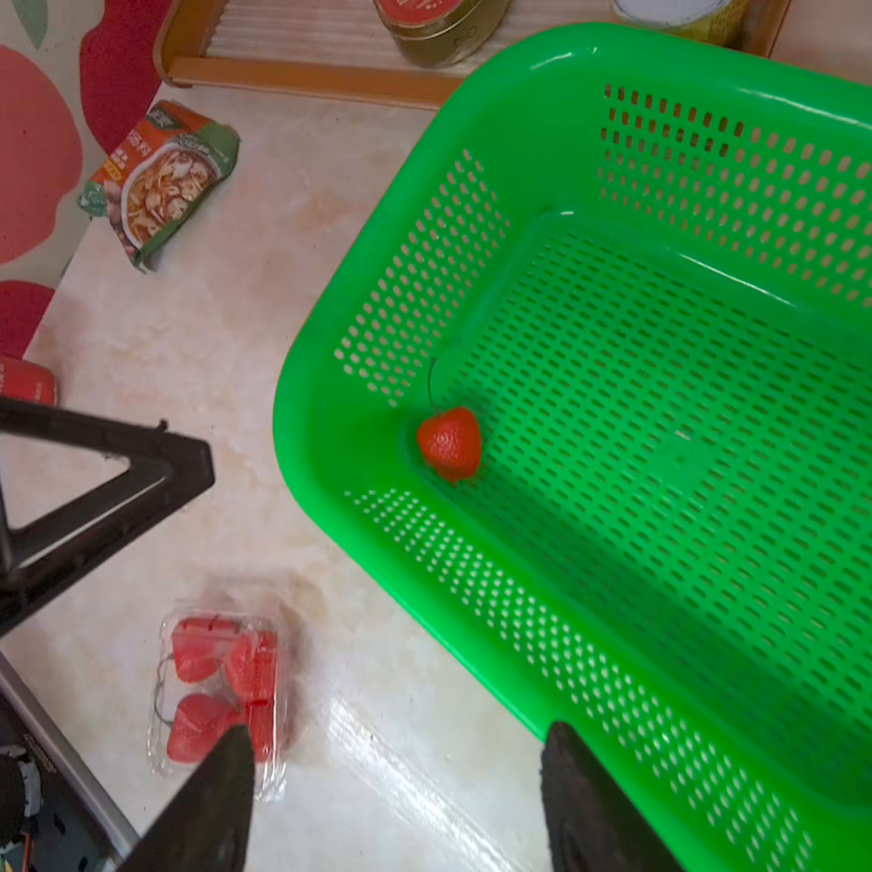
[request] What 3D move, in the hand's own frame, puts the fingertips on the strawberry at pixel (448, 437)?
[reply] Right 3.5 centimetres; down 4.1 centimetres; forward 22.9 centimetres
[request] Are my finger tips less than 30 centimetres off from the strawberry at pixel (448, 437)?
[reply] Yes
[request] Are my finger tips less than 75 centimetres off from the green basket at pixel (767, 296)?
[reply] Yes
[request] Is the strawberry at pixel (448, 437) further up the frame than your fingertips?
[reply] Yes
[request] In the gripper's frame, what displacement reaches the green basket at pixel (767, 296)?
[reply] Right 20.9 centimetres; up 3.4 centimetres; forward 23.9 centimetres
